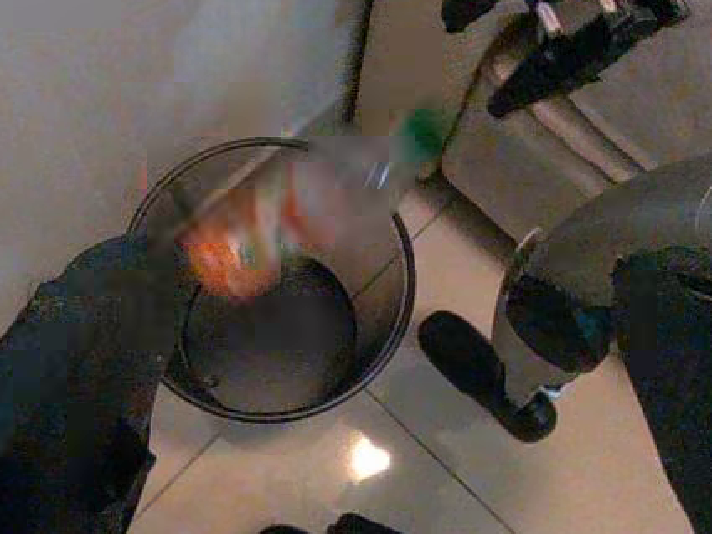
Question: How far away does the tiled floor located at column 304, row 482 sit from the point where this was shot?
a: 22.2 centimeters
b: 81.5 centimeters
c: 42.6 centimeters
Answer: b

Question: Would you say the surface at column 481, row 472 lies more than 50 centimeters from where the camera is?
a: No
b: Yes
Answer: b

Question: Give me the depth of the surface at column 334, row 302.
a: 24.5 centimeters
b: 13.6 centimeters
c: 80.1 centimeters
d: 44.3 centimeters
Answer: c

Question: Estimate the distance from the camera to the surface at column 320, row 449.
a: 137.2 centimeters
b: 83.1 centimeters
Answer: b

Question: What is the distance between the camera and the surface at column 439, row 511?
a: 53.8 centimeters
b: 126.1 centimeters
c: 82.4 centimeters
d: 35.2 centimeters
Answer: c

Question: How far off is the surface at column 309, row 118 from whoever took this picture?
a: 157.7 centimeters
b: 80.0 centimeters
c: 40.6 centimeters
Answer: b

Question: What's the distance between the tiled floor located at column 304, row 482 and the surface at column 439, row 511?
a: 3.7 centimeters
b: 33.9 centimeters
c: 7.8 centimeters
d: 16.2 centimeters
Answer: d

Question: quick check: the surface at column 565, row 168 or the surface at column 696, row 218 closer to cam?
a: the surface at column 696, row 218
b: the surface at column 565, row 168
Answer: a

